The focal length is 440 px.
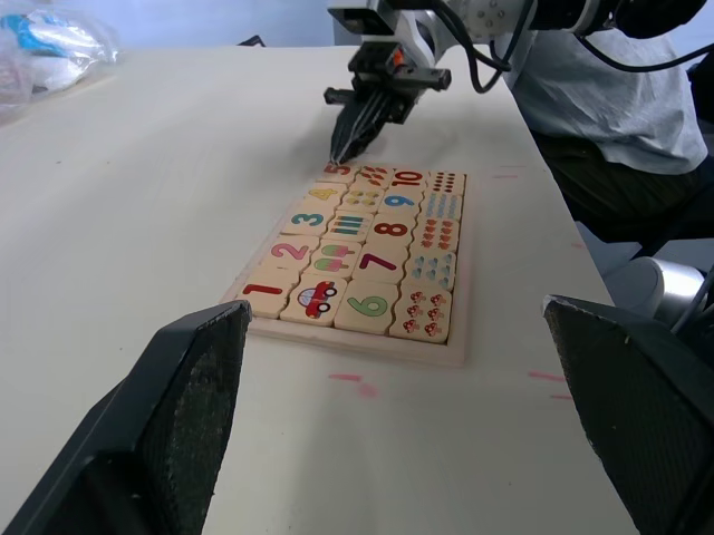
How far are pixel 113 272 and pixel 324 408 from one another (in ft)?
0.536

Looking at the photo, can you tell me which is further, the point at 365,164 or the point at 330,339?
the point at 365,164

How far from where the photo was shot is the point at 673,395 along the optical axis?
2.44 inches

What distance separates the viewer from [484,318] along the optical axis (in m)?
0.222

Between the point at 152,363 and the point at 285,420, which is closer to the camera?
the point at 152,363

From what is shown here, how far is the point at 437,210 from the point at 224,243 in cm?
14.3

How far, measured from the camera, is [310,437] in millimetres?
172

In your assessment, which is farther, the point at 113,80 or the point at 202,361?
the point at 113,80

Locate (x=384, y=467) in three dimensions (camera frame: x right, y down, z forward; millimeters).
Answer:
(9, 74, 162)

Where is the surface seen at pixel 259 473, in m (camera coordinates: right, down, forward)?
(-0.037, 0.076, 0.160)

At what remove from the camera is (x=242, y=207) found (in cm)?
31.8

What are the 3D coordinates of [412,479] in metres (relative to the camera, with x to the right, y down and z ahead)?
(0.019, 0.077, 0.158)

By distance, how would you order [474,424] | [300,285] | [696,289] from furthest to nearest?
[696,289] → [300,285] → [474,424]

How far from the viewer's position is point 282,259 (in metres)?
0.263

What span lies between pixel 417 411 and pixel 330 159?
24.3 centimetres

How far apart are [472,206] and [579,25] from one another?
0.552ft

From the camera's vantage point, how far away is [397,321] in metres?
0.218

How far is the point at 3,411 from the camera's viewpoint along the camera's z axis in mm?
183

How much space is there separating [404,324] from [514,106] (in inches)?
14.37

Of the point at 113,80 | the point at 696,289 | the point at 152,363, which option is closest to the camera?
the point at 152,363

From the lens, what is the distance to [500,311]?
0.741ft

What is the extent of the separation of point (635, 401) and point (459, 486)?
0.103m

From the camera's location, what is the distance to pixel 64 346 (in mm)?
213
